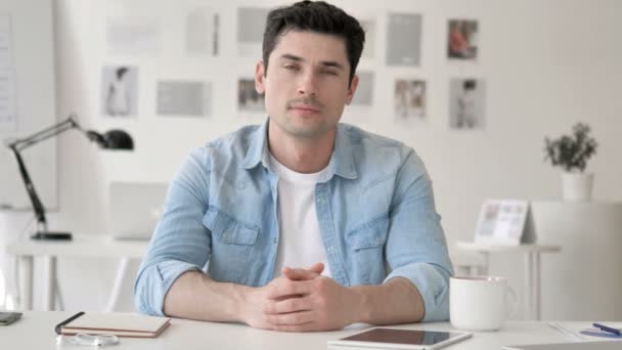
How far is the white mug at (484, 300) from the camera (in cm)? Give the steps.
Opposite edges: (449, 296), (512, 296)
True size across the view ≈ 10.2 cm
Size in pixels = 512 - 449 = 63 px
Focal length ≈ 870 px
Distance = focal length * true size / size in pixels = 870 * 10.2 / 63 = 140.9 cm
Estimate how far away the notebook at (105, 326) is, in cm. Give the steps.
Opposite edges: (59, 323), (169, 326)
True size across the view ≈ 16.1 cm
Size in pixels = sqrt((169 - 59)^2 + (326 - 323)^2) = 110 px
Distance = focal length * true size / size in pixels = 870 * 16.1 / 110 = 127.3 cm
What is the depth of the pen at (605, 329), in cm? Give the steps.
Opposite edges: (592, 324), (621, 333)
True size across the view ≈ 4.9 cm
Size in pixels = sqrt((621 - 592)^2 + (333 - 324)^2) = 30 px
Distance = focal length * true size / size in pixels = 870 * 4.9 / 30 = 142.1 cm
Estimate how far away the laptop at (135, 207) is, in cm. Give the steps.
Opposite edges: (109, 186), (168, 186)
True size across the view ≈ 24.7 cm
Size in pixels = 168 - 109 = 59 px
Distance = focal length * true size / size in pixels = 870 * 24.7 / 59 = 364.2 cm
